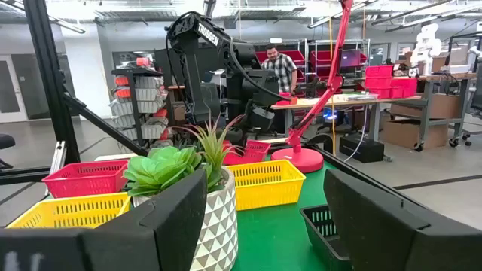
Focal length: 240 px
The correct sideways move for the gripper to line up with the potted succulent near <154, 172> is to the left.
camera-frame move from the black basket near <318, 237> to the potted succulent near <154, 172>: 21.0 cm to the left, 9.6 cm up and 4.2 cm back
